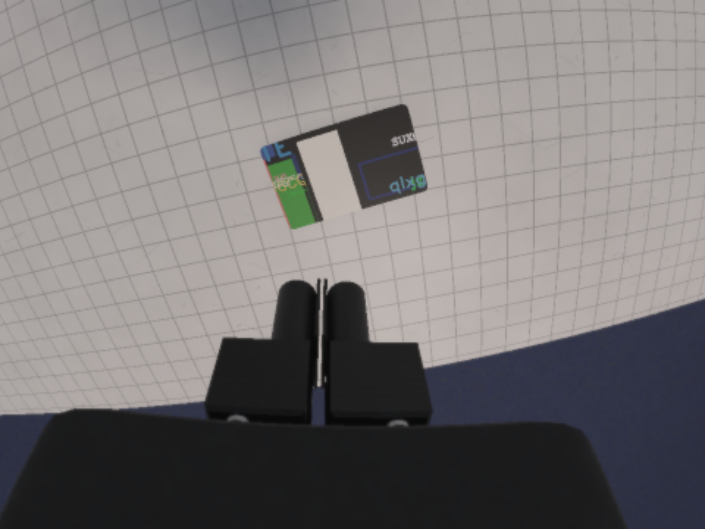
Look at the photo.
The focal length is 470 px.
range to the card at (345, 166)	261 millimeters.
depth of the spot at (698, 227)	298 millimeters.
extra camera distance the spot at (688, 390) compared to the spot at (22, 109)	1546 millimeters.
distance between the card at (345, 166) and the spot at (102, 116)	146 millimeters.
